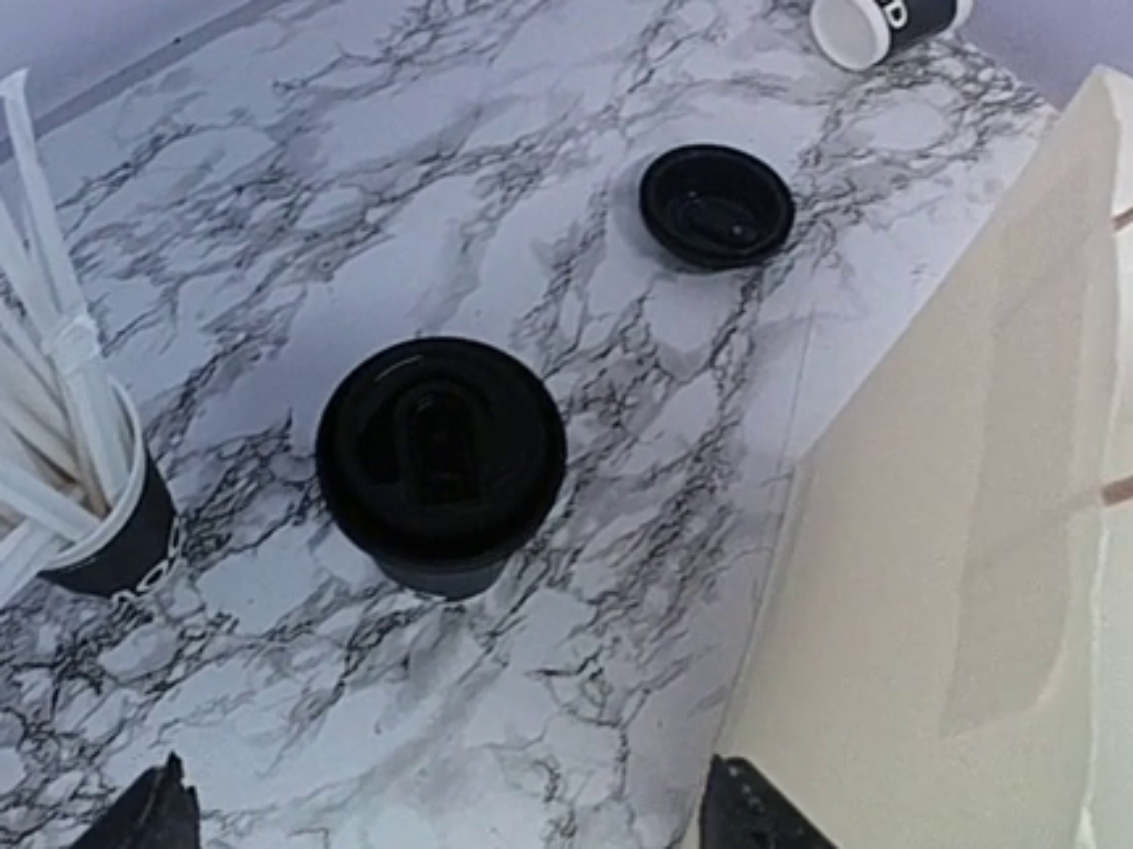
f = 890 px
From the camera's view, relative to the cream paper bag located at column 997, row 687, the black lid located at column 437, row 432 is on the left.
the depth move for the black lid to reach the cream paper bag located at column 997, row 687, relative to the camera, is closer
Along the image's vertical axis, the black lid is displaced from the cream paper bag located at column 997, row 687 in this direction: up.
